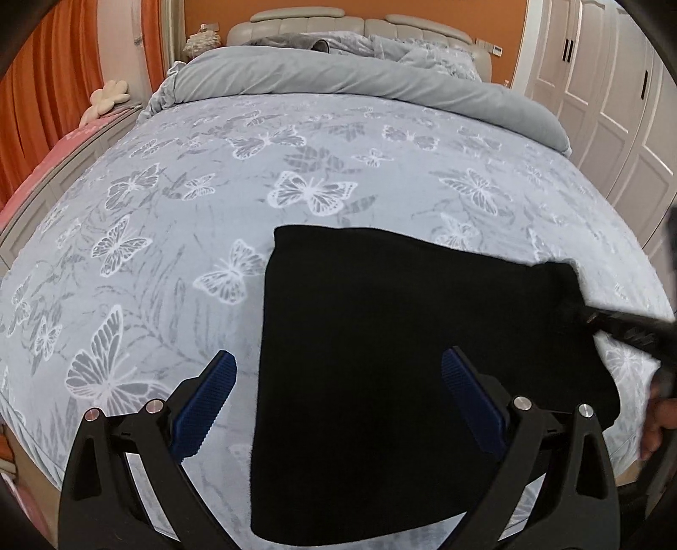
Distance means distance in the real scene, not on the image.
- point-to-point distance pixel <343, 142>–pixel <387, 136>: 107 mm
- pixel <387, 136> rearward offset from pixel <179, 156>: 70 mm
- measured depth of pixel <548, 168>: 523 mm
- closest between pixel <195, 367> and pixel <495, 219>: pixel <195, 367>
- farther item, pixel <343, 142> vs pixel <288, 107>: pixel <288, 107>
